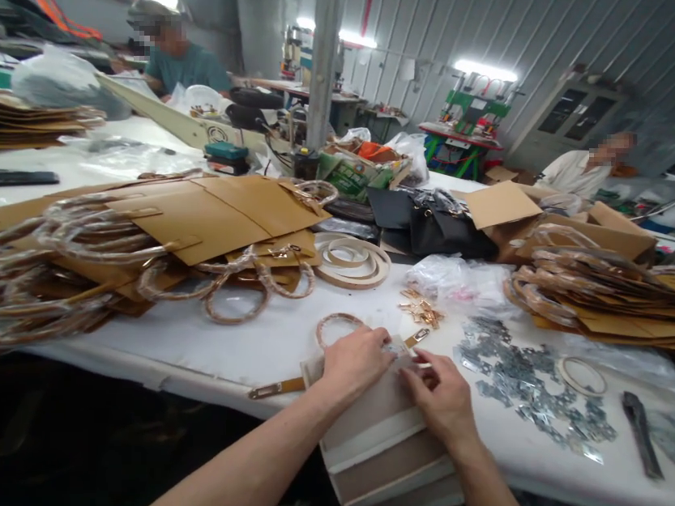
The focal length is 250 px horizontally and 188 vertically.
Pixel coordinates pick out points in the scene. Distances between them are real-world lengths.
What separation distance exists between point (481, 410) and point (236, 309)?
46.6 cm

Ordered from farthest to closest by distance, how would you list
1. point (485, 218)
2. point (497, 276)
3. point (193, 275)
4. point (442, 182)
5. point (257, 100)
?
point (442, 182) > point (257, 100) > point (485, 218) > point (497, 276) > point (193, 275)

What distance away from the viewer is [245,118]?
949 mm

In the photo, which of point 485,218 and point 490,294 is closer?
point 490,294

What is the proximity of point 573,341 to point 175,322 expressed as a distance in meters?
0.766

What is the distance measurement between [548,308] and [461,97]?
12.367 feet

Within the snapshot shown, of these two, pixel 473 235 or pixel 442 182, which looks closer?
pixel 473 235

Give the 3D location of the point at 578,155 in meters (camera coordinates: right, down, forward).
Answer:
(1.920, -1.039, 1.774)

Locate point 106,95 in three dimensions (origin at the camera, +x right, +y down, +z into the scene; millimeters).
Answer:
(-919, -850, 1238)

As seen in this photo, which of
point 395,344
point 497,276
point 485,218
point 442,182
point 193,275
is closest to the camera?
point 395,344

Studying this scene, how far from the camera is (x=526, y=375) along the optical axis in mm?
421

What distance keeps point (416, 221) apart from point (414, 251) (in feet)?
0.362

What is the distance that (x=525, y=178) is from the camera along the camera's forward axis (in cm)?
290.0

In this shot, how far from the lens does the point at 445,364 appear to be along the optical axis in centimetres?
34.9

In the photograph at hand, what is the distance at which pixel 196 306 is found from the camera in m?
0.469

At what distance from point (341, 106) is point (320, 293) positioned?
461.4 cm

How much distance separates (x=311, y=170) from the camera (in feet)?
2.688

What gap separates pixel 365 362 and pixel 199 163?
41.34 inches

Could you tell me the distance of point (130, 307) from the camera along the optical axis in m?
0.431

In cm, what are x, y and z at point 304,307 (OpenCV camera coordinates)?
(-6.0, 14.3, 51.1)

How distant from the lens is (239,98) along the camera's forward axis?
911 millimetres

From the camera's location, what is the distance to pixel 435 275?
55.7cm
